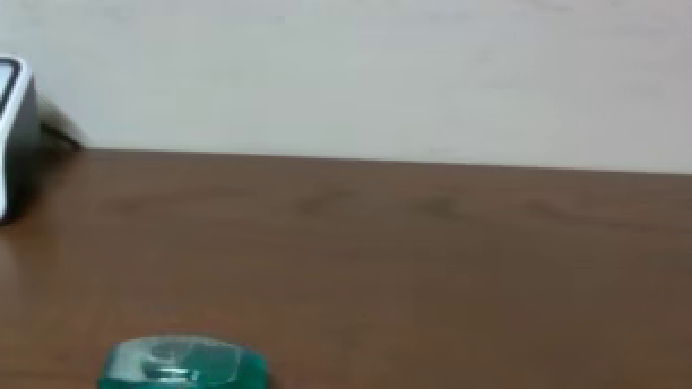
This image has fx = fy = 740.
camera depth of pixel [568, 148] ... 60.9 centimetres
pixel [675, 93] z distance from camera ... 59.6 centimetres
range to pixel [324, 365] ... 36.5 centimetres
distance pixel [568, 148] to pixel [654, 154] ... 6.4 centimetres
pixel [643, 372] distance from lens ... 38.7 centimetres
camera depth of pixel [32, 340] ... 35.8 centimetres
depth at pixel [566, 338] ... 40.7 centimetres
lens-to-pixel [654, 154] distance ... 61.5 centimetres
